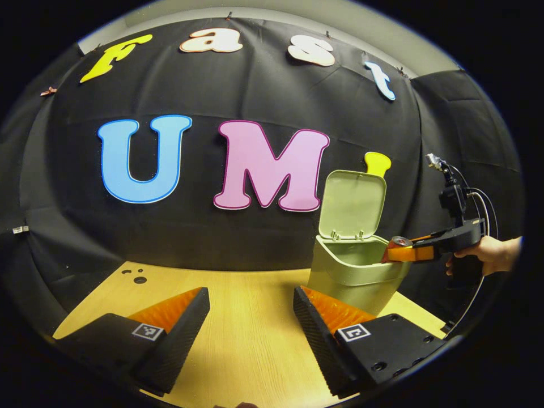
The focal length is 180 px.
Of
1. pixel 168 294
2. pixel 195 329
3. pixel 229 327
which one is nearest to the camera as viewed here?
pixel 195 329

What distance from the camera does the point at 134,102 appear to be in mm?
359

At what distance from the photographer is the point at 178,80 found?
0.386 meters

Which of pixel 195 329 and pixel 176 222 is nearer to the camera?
pixel 195 329

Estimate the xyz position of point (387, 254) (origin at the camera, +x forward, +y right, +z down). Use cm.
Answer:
(28.8, 22.7, 10.5)

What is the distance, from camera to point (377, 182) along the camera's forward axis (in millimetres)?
444

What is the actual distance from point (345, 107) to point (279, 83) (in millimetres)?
266

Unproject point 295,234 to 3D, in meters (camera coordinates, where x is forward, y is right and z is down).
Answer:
(0.640, 0.086, 0.123)

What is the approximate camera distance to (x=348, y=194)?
442mm

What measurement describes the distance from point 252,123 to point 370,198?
413mm

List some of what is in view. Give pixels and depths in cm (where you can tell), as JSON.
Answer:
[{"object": "can", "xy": [398, 243]}, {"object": "wooden desk", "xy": [249, 317], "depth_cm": 42.1}, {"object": "bin", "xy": [353, 272], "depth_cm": 26.9}]

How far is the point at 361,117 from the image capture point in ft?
1.896

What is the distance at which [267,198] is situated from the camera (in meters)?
0.560

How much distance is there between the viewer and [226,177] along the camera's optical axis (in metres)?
0.508

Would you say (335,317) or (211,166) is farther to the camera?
(211,166)

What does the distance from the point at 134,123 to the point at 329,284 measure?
705 millimetres

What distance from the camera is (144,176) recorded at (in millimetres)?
435

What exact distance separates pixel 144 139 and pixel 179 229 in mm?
350
